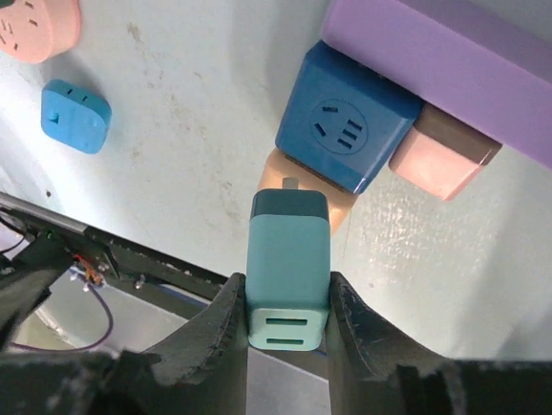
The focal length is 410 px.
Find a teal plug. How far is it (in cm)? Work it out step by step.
Pixel: (288, 229)
Edges: (285, 349), (290, 189)
Size in the image = √((290 - 285)² + (349 - 189)²) = 160 px
Actual size ≈ 5.4 cm
Distance = focal length × actual size / size in the image = 410 × 5.4 / 160 = 13.8 cm
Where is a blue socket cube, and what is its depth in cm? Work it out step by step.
Pixel: (350, 112)
Edges: (292, 91), (393, 150)
Size in the image = √((393 - 292)² + (150 - 91)²) = 117 px
Actual size ≈ 5.8 cm
Distance = focal length × actual size / size in the image = 410 × 5.8 / 117 = 20.3 cm
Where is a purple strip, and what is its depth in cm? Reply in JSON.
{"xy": [550, 105], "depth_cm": 16.6}
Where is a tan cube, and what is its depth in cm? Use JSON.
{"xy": [280, 167], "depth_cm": 24.1}
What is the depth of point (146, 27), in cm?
29.1
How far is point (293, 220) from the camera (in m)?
0.134
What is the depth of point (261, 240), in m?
0.131
